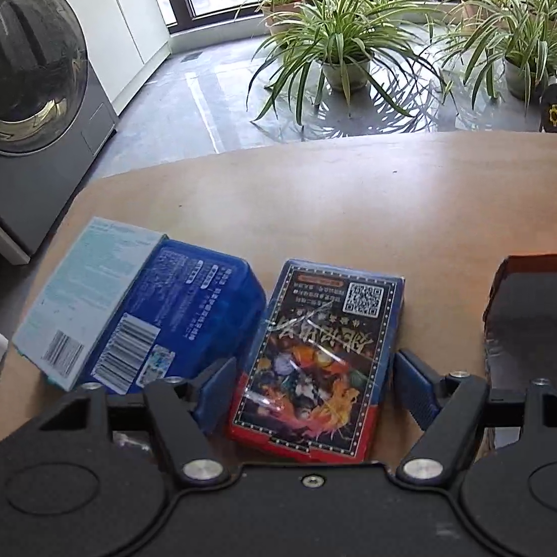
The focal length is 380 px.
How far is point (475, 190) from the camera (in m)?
0.212
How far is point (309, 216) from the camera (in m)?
0.221
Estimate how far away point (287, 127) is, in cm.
94.1
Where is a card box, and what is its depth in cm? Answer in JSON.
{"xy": [319, 356], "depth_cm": 14.9}
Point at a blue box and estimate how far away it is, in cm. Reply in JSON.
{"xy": [190, 311], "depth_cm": 15.7}
